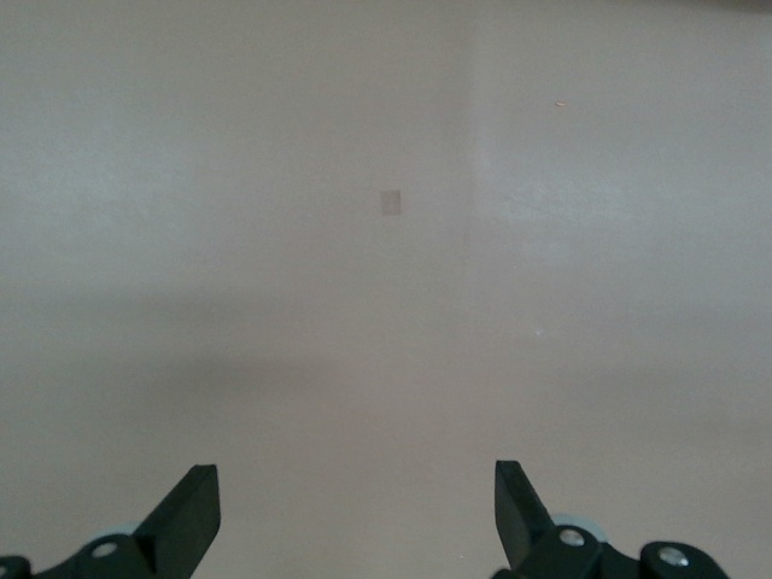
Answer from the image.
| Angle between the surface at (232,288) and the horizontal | 0 deg |
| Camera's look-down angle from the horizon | 83 deg |
